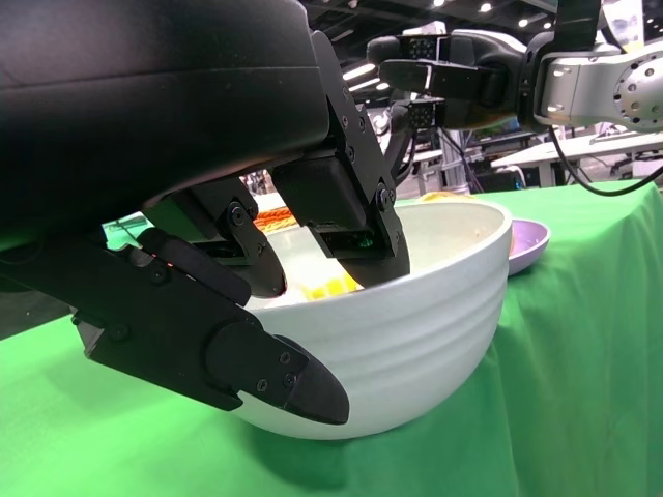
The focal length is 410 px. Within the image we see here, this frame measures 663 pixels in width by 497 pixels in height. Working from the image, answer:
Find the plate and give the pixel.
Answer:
(528, 242)

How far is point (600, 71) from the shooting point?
0.279 metres

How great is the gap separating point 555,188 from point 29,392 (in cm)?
78.3

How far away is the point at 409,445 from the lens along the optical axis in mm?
210

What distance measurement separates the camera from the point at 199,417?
266 millimetres

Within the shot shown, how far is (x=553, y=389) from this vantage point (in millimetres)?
297

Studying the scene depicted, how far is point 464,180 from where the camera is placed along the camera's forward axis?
108.20 inches

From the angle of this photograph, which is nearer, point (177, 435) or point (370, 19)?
point (177, 435)

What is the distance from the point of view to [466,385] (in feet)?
0.836

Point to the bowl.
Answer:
[414, 321]

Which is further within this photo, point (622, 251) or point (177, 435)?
point (622, 251)

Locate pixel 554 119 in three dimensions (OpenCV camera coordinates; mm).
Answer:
(167, -100, 310)

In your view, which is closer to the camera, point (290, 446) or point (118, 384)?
point (290, 446)

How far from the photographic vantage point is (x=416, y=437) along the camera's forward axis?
215mm

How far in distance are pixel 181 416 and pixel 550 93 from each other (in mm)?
358

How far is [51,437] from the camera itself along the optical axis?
0.280 m

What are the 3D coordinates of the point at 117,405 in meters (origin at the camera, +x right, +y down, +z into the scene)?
(-0.168, 0.119, 0.304)

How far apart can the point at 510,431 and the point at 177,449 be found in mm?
213

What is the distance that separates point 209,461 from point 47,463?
0.117 m
